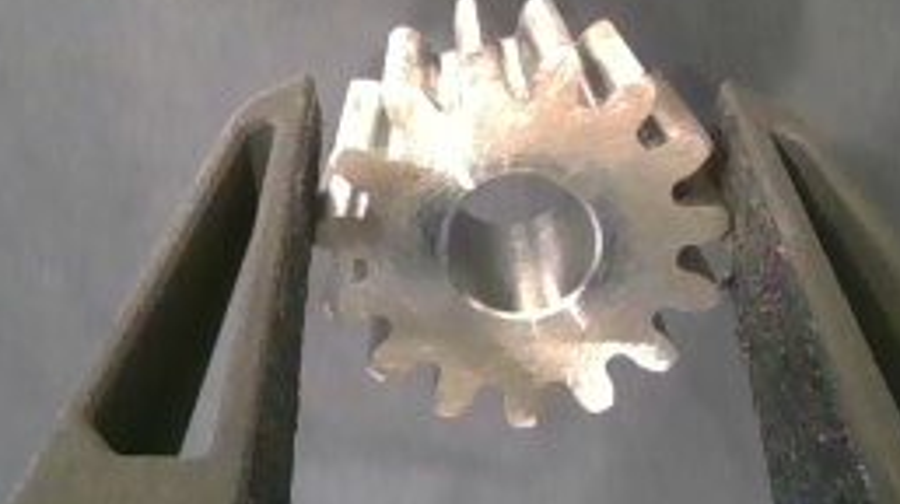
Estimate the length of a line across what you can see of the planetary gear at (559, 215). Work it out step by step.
Physical span ≈ 3.9 cm
Edge pixels: (328, 184), (721, 237)
Span in pixels = √((721 - 328)² + (237 - 184)²) = 397 px
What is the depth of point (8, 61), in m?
0.18
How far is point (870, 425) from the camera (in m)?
0.08
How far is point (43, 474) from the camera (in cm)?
7.4
